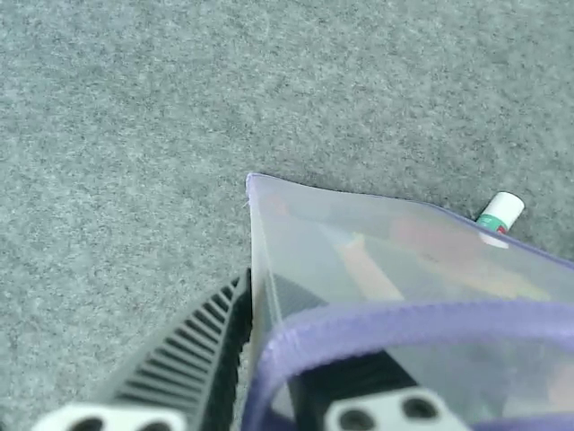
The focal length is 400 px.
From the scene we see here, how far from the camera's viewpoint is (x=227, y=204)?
279 mm

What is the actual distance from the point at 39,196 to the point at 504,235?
0.315 m

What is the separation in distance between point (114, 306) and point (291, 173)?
5.77 inches

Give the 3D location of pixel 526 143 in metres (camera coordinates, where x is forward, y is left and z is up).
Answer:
(0.302, -0.178, 0.054)

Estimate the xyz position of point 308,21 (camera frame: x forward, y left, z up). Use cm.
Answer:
(30.2, -1.7, 14.4)

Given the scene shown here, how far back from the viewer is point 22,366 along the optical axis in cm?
25.5

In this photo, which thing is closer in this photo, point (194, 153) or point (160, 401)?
point (160, 401)

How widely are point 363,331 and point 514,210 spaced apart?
232 millimetres

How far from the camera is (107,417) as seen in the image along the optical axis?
0.237 ft

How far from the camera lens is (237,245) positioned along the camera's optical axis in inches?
10.85

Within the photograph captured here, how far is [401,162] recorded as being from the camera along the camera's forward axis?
29.2cm

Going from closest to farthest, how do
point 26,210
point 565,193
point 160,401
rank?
point 160,401, point 26,210, point 565,193

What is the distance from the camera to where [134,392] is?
8.1 centimetres

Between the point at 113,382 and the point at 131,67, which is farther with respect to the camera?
the point at 131,67

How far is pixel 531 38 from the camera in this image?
315 millimetres

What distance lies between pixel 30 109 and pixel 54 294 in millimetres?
127

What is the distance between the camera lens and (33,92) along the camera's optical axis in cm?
27.9
